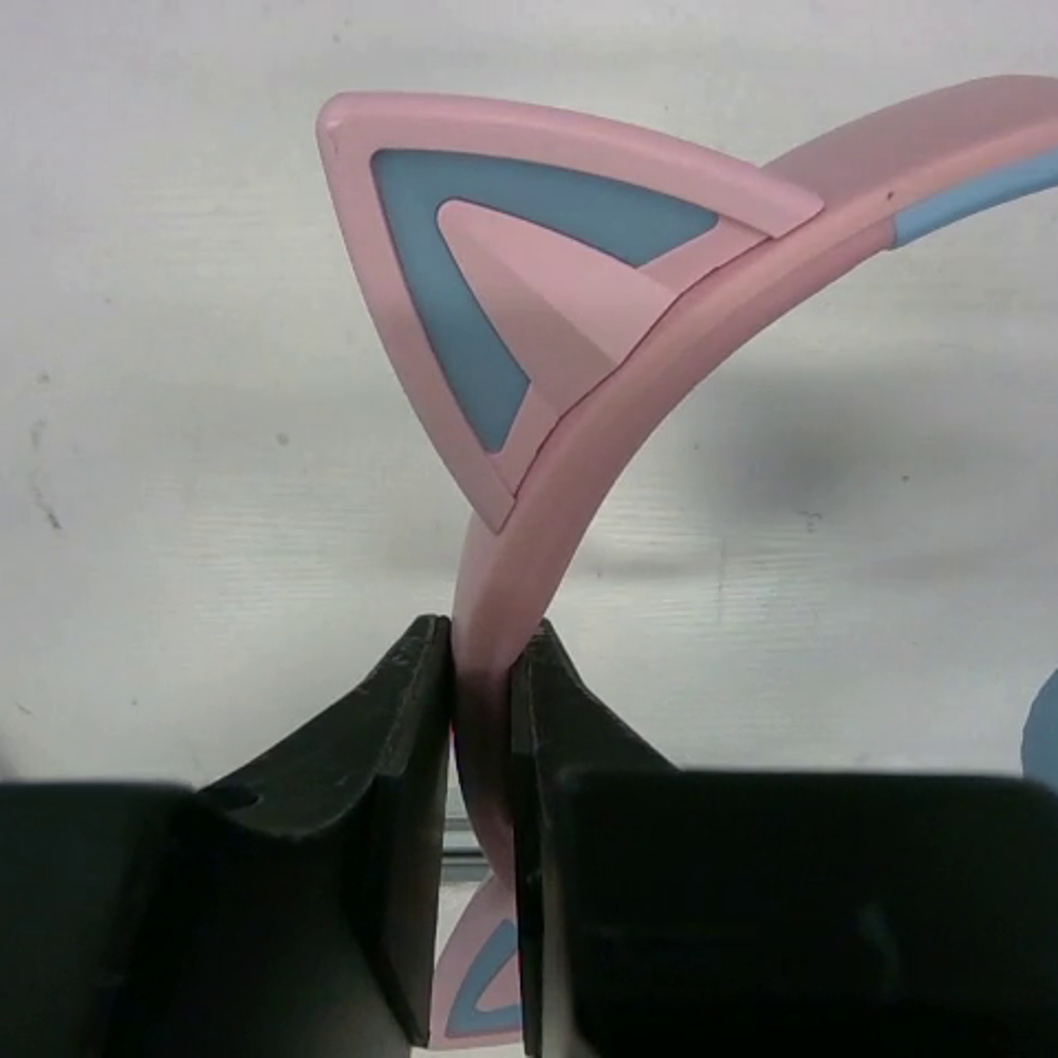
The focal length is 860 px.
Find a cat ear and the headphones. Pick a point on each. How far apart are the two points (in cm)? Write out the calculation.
Cat ear: pixel (521, 236), depth ≈ 9.2 cm
Headphones: pixel (560, 265), depth ≈ 9.4 cm
Gap across the image ≈ 0.5 cm
Depth gap = 9.4 - 9.2 = 0.2 cm
Total distance = sqrt(gap across the image^2 + depth gap^2) = sqrt(0.5^2 + 0.2^2) = 0.5 cm
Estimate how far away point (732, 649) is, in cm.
35.0
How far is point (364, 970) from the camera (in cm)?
6.9
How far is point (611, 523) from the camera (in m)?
0.338
